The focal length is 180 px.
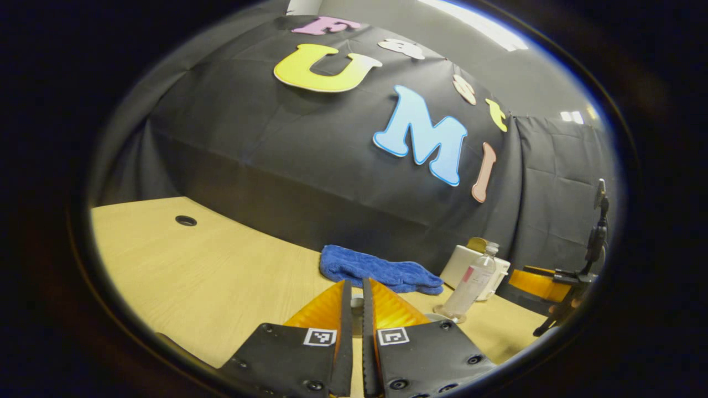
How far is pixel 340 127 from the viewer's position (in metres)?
0.47

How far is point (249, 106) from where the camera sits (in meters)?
0.39

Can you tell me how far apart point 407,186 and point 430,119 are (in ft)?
1.07

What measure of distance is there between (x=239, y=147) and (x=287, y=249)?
13.83 inches

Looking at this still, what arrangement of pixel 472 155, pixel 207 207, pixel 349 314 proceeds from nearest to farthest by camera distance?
pixel 349 314, pixel 207 207, pixel 472 155

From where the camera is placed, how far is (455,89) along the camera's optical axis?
0.60 m

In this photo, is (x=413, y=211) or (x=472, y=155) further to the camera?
(x=472, y=155)

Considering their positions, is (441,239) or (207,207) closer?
(207,207)

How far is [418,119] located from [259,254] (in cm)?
67.9

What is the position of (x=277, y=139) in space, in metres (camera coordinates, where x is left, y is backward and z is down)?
(0.210, -0.428, -0.205)

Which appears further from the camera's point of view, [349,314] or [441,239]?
[441,239]

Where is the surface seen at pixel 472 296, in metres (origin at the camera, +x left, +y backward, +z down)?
(-0.243, -0.254, 0.214)

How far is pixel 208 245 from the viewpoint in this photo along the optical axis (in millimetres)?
252

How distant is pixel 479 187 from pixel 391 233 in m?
0.50

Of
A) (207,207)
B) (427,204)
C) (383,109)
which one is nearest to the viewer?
(207,207)

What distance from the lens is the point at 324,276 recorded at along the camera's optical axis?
1.164ft

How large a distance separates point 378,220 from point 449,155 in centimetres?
39.9

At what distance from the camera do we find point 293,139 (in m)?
0.44

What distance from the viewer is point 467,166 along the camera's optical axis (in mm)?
618

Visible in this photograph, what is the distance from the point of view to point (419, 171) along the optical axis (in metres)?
0.55

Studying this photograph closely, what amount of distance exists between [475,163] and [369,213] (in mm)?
560

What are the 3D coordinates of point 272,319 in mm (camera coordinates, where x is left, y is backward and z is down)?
(101, -158, 163)

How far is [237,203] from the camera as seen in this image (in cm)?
42.6
